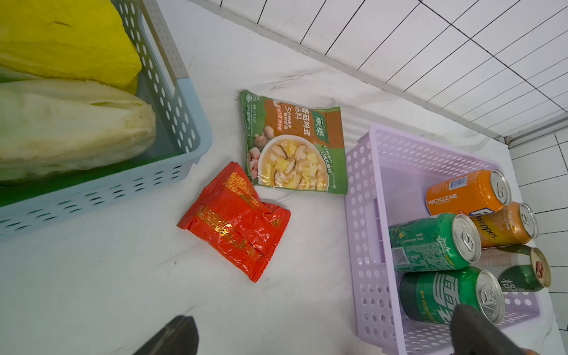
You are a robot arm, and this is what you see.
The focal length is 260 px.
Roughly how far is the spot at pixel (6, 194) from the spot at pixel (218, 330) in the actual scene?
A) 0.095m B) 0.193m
B)

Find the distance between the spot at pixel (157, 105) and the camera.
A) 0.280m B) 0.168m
A)

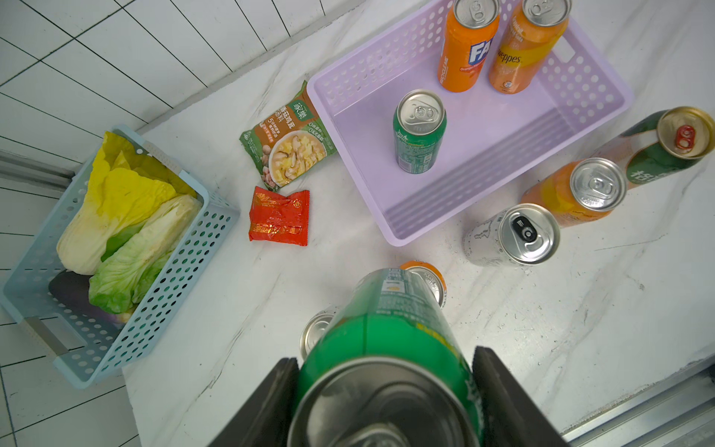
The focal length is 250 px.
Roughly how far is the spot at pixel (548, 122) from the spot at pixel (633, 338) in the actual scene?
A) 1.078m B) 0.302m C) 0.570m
B)

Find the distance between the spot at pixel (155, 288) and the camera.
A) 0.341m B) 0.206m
A)

